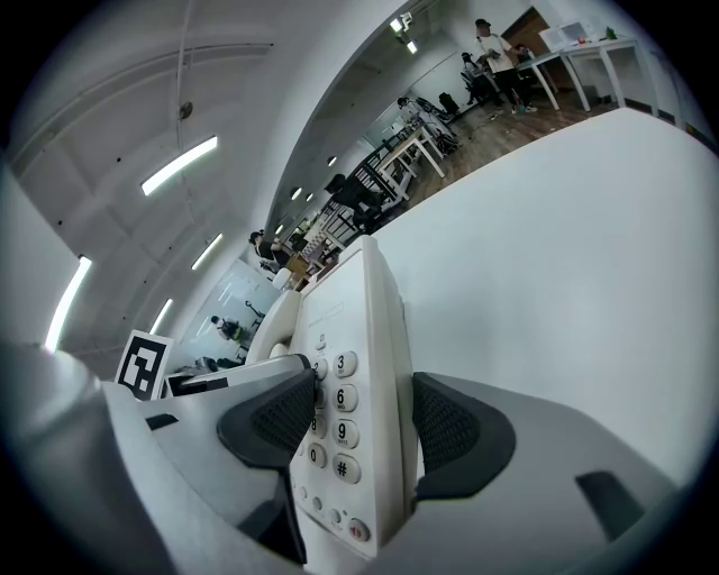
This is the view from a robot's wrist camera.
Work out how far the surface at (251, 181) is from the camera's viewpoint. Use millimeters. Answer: around 3292 millimeters
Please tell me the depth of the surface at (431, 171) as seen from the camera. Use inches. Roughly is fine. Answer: around 104 inches
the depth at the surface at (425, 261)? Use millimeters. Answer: around 181 millimeters
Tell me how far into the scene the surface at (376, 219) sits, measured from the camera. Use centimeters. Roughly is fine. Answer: around 271 centimeters
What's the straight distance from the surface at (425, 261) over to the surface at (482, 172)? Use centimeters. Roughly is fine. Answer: around 16 centimeters
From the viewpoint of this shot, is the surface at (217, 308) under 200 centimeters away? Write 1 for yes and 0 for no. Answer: 0
